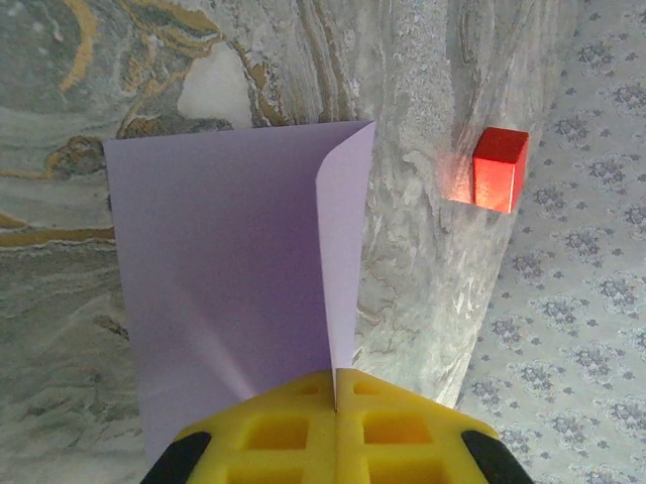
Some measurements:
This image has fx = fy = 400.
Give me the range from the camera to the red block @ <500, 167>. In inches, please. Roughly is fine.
11 inches
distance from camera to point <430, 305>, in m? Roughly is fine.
0.30 metres
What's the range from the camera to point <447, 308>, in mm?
359 millimetres
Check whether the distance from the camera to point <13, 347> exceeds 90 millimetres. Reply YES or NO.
NO
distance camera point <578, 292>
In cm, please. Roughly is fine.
62 centimetres
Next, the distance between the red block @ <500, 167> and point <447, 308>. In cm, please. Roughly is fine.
14 centimetres
